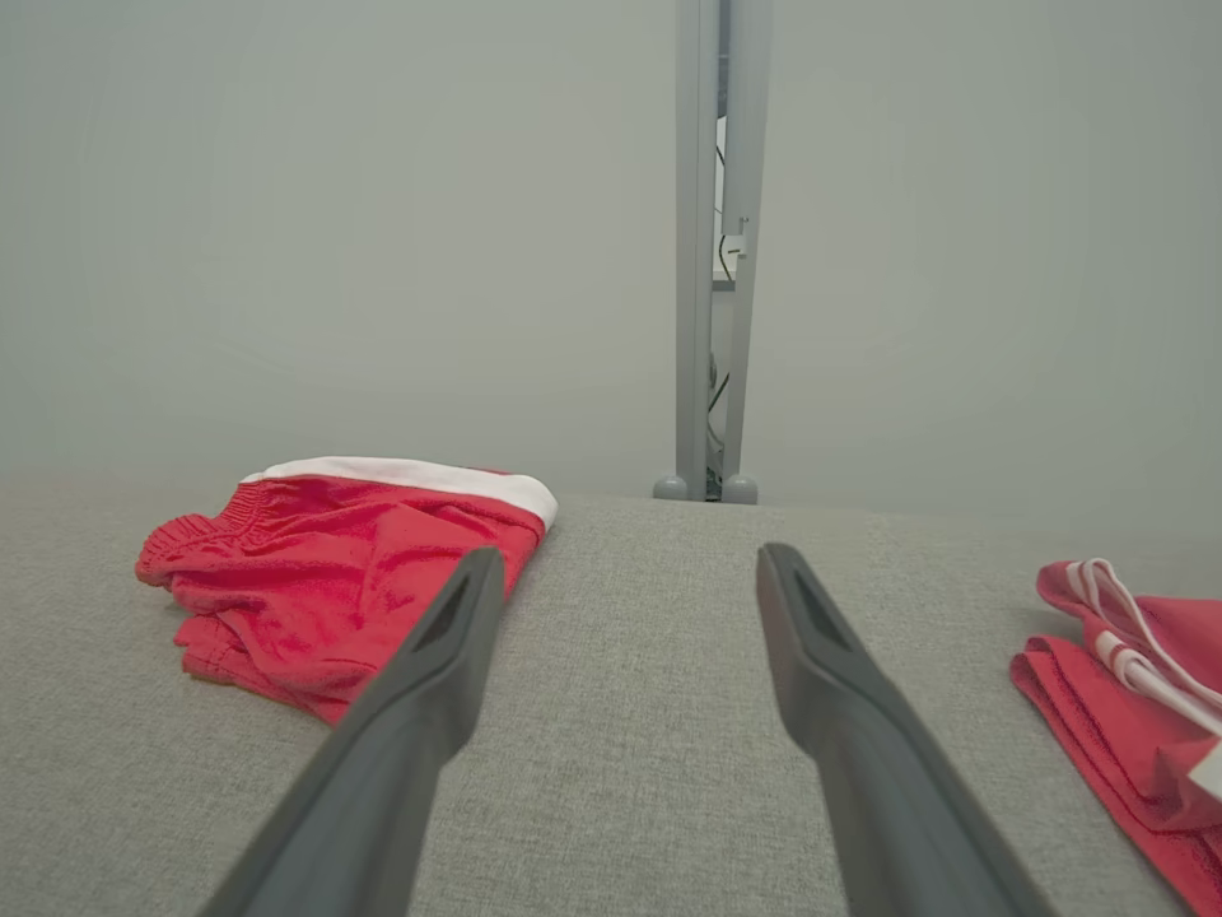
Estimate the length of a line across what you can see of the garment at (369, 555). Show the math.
Actual size ~ 17.3 cm
Edge pixels: (183, 660), (514, 475)
Apparent size = sqrt((514 - 183)**2 + (660 - 475)**2) = 379 px
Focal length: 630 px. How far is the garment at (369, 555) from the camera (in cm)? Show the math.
Depth = focal length * actual size / apparent size = 630 * 17.3 / 379 = 28.8 cm
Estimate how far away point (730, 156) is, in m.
0.55
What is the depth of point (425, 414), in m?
0.70
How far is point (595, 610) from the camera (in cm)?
28.9
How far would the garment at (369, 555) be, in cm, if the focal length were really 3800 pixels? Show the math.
Depth = focal length * actual size / apparent size = 3800 * 17.3 / 379 = 173.5 cm
